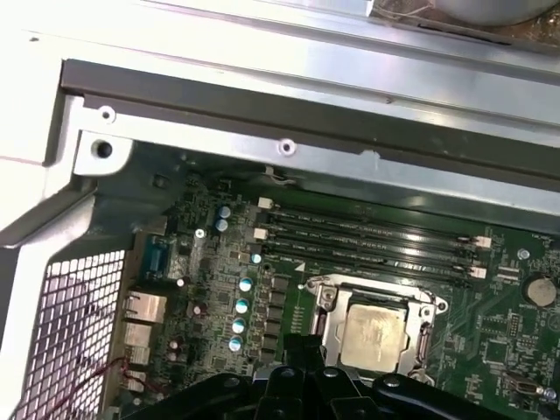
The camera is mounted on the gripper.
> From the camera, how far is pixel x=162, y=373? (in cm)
23.7 cm
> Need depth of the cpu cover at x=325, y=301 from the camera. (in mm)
237 mm
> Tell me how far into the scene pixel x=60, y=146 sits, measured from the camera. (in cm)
9.6 cm
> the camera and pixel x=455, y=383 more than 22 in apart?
No
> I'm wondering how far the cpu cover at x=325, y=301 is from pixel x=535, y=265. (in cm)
15.4 cm
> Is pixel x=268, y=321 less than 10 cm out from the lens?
No
